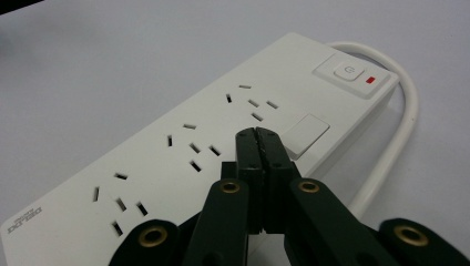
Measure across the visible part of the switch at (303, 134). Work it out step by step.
Actual size ≈ 1.4 cm
Edges: (293, 125), (312, 143)
Apparent size = √((312 − 293)² + (143 − 125)²) = 26 px
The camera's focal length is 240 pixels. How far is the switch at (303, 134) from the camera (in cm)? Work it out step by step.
Distance = focal length × actual size / apparent size = 240 × 1.4 / 26 = 12.9 cm
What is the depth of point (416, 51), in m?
0.193
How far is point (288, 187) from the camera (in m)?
0.071
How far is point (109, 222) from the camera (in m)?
0.105
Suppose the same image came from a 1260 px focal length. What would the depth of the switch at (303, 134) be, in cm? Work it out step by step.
Distance = focal length × actual size / apparent size = 1260 × 1.4 / 26 = 67.8 cm
